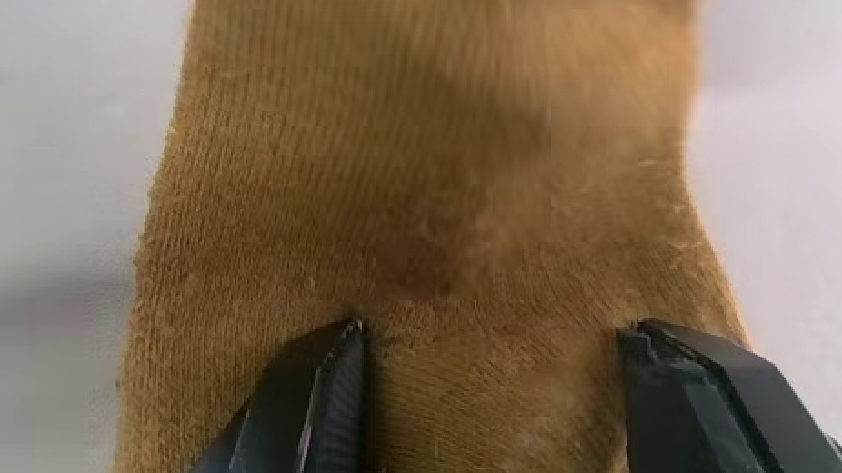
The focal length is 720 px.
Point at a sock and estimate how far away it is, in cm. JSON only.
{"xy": [441, 79], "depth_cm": 8.8}
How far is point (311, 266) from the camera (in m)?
0.093
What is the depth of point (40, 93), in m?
0.102
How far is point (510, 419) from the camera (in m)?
0.092
